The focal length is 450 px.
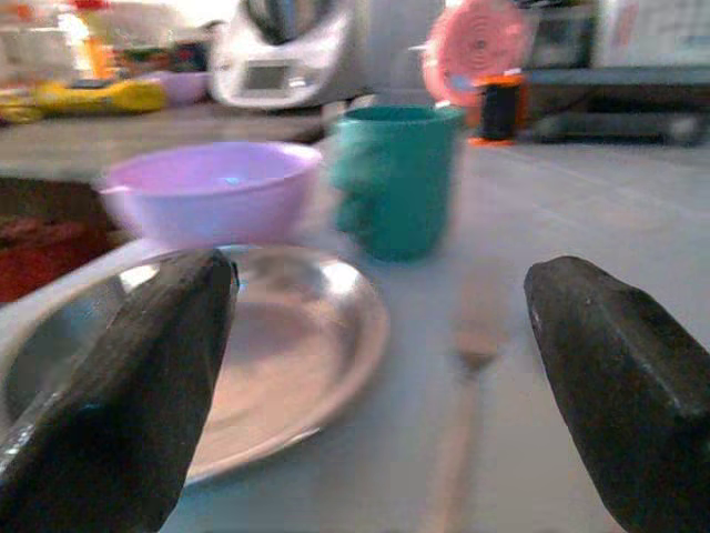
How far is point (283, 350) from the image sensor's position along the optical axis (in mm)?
215

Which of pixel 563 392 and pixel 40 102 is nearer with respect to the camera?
pixel 563 392

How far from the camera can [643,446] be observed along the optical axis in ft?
0.20

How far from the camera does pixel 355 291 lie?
0.24 meters

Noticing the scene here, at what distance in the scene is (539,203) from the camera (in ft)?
1.33

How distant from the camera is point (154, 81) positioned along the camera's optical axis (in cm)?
100.2

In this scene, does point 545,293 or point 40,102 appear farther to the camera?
point 40,102

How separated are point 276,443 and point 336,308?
99mm

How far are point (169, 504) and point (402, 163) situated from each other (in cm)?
22.4

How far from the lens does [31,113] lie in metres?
0.94

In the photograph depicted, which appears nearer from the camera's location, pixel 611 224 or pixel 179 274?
pixel 179 274

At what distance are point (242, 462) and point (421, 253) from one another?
0.624ft

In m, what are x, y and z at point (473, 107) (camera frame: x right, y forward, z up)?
(0.179, 0.679, 0.233)

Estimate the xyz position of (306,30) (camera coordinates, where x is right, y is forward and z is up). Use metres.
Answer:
(-0.094, 0.875, 0.450)

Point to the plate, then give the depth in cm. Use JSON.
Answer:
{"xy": [277, 354], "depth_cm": 21.3}

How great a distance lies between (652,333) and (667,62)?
0.74 m

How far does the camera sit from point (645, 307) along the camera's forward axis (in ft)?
0.23

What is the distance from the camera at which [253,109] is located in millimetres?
883
